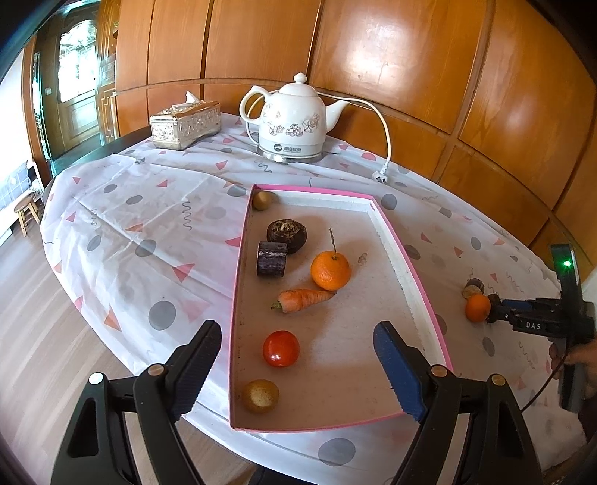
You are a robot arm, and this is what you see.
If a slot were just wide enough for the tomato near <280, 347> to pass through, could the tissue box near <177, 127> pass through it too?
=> No.
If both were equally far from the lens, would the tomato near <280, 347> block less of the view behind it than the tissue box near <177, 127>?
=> Yes.
